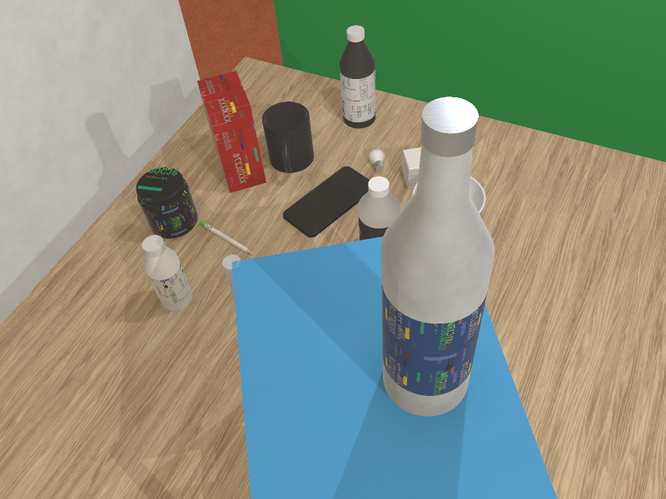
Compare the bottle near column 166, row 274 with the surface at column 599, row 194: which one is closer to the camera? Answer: the bottle near column 166, row 274
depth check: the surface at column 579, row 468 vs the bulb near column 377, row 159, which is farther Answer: the bulb near column 377, row 159
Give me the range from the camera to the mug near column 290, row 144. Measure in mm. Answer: 1123 millimeters
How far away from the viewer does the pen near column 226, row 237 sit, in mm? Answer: 1082 millimeters
